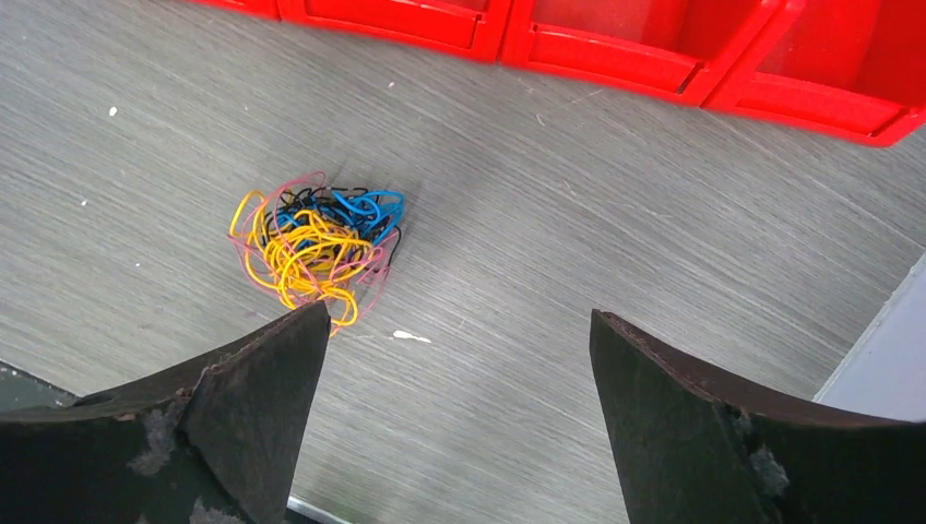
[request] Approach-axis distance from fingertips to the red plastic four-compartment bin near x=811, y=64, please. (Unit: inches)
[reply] 8.1 inches
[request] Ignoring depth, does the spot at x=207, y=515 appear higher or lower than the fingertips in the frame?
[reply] lower
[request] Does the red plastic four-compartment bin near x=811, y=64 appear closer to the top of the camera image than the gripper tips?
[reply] yes
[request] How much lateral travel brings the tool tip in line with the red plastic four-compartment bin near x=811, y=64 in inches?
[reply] 8.8 inches right
